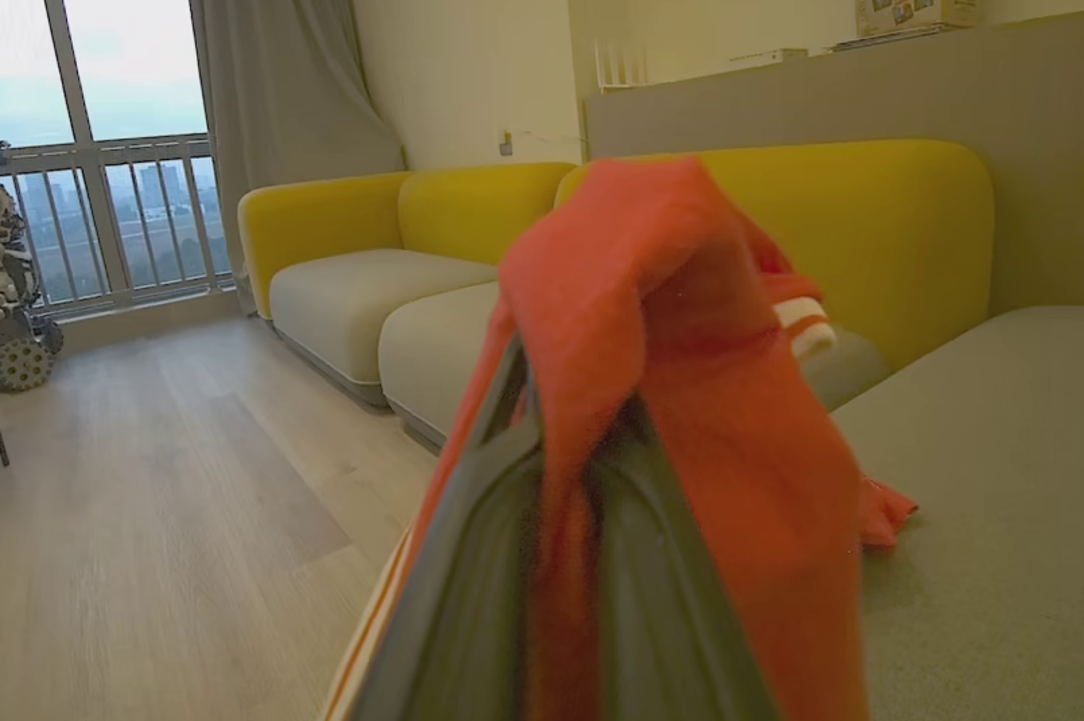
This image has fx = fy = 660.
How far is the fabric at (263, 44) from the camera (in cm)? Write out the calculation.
Real size ~ 80.4 cm
Edges: (198, 59), (354, 25)
Apparent size = sqrt((354 - 198)**2 + (59 - 25)**2) = 160 px
Depth = focal length * real size / apparent size = 660 * 80.4 / 160 = 331.7 cm
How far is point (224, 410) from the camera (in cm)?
209.0
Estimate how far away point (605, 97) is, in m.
2.19
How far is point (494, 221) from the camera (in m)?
2.29
